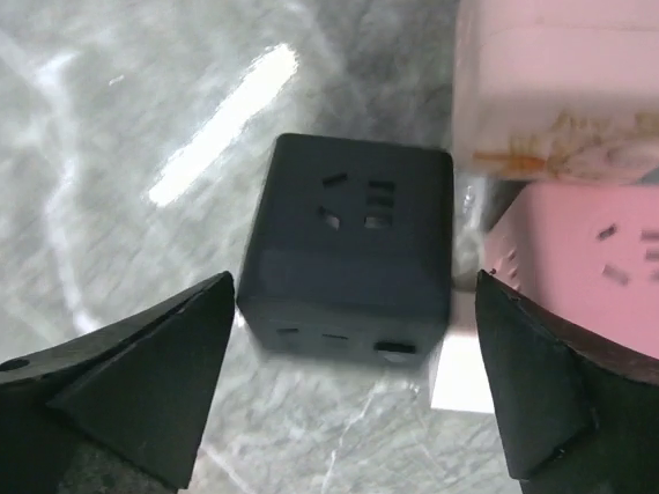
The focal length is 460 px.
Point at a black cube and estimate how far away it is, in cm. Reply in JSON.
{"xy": [349, 243], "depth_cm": 12.7}
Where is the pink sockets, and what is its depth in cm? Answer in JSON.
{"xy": [614, 277], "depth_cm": 12.8}
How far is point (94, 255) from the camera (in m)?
0.223
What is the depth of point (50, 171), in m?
0.199
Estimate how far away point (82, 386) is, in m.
0.074
